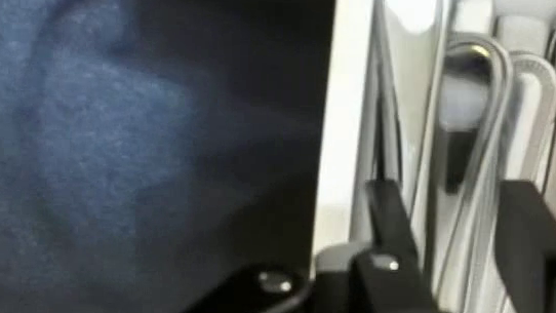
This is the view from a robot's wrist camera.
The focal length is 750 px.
farthest of pixel (16, 232) and pixel (410, 242): pixel (16, 232)
pixel (93, 141) depth value: 215 mm
distance from camera to pixel (348, 192): 167 mm
pixel (541, 31) depth estimate: 205 mm
pixel (539, 156) observed depth: 213 mm
